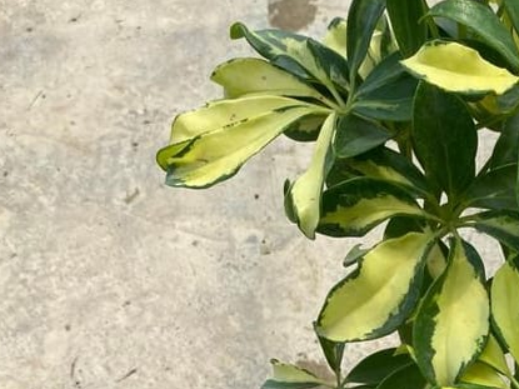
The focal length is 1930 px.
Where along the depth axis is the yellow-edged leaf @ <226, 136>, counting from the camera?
Approx. 1.102 metres.

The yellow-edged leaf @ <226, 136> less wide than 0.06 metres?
Yep.

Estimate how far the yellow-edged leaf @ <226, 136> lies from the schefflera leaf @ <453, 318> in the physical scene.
Approx. 0.167 metres.

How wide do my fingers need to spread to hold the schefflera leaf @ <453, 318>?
Approx. 0.043 metres.

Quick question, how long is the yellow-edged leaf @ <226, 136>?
Approx. 0.097 metres.

